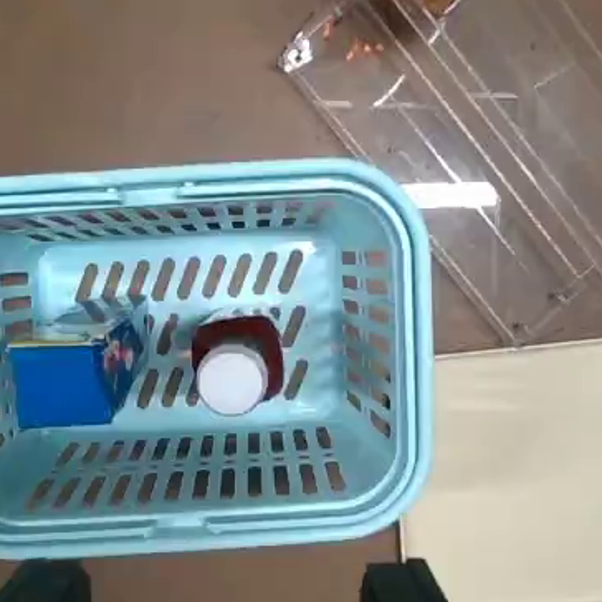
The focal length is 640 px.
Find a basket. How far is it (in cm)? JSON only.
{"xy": [166, 531], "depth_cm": 40.8}
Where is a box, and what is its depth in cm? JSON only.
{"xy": [66, 386], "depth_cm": 37.5}
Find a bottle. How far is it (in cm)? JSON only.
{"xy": [235, 379], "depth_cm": 36.0}
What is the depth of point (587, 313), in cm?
56.4
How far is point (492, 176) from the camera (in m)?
0.54
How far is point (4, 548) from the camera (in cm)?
40.2
